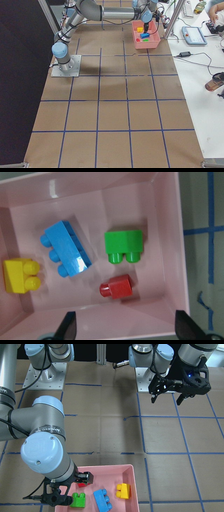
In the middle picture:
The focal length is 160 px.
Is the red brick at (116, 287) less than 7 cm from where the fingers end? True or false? False.
